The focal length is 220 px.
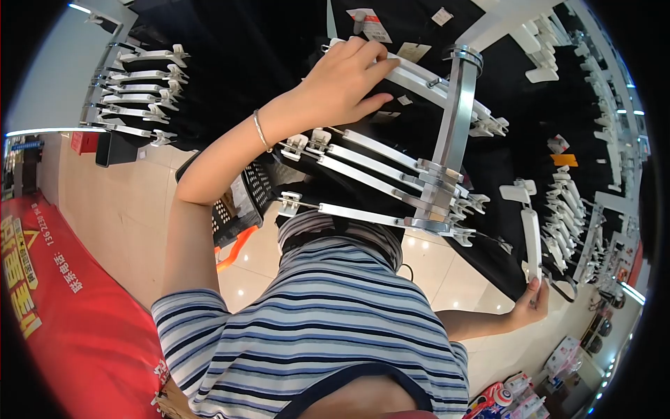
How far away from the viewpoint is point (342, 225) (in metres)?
0.425

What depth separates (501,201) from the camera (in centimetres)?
25.5

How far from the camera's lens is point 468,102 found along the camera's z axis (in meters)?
0.151

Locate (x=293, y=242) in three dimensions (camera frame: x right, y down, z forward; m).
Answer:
(-0.077, 0.069, 0.444)

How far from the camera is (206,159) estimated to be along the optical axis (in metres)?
0.229

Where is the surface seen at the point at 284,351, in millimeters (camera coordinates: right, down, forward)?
(-40, 125, 157)

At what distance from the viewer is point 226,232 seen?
43.54 inches

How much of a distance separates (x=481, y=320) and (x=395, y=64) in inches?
18.32

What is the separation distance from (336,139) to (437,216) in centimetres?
15.2

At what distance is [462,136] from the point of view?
6.18 inches

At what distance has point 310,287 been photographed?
0.222 m

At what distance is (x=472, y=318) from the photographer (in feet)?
1.056

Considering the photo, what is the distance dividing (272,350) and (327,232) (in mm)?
290

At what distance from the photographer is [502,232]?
289mm

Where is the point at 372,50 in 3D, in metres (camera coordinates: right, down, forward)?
(0.044, -0.165, 0.175)
